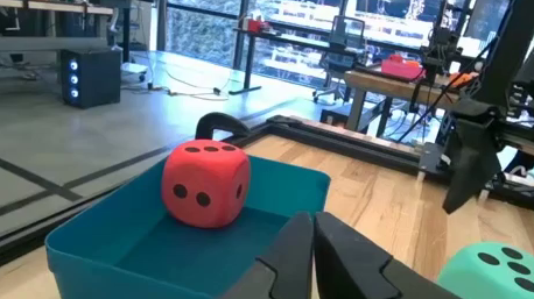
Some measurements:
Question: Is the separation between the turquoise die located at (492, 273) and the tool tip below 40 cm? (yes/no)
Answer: Yes

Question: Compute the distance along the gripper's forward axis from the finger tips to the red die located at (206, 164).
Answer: 27.5 cm

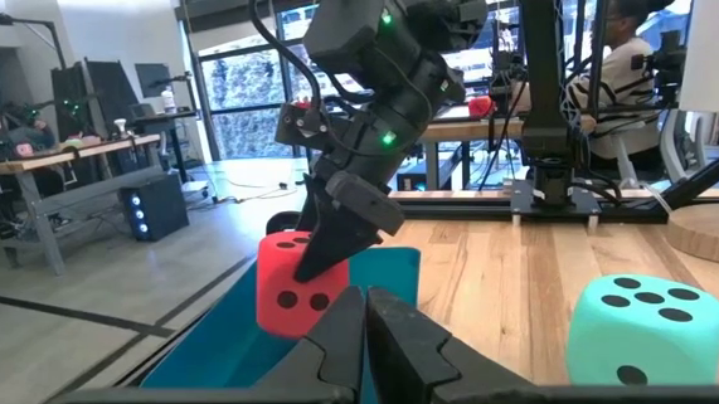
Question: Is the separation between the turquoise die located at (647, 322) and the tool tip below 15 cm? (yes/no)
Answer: No

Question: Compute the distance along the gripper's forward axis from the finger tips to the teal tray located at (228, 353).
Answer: 23.5 cm

